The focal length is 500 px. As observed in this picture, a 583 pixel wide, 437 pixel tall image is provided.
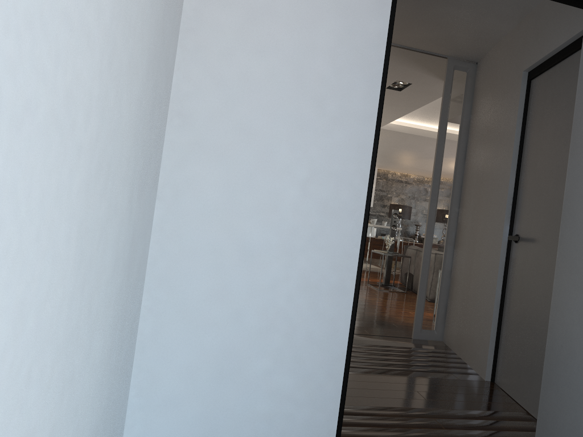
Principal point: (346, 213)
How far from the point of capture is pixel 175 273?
5.85 feet

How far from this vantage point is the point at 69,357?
875 millimetres

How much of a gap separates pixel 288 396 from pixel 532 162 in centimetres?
216

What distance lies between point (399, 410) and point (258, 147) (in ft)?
5.13

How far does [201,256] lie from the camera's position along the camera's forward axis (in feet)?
5.93

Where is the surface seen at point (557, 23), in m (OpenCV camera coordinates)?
(1.25, -1.12, 2.95)

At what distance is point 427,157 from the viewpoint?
10249 millimetres

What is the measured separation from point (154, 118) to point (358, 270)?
0.94 metres

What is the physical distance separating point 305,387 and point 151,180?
0.95 m

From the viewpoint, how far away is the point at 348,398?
104 inches

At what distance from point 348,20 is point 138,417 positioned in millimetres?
1650

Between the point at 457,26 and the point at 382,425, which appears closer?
the point at 382,425

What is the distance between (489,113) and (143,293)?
3.07 metres

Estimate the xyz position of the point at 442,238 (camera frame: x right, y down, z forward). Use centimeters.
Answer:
(85, 22, 444)

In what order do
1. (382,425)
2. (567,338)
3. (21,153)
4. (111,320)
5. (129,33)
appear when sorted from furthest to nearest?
1. (382,425)
2. (567,338)
3. (111,320)
4. (129,33)
5. (21,153)

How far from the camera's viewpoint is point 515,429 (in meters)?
2.51

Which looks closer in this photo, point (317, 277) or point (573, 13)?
point (317, 277)

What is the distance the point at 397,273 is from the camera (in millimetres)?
11037

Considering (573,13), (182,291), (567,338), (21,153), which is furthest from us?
(573,13)

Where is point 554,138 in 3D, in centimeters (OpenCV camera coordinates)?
(121, -44, 291)

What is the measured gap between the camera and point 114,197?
42.0 inches

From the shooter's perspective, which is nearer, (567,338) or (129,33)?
(129,33)

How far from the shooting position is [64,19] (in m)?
0.62
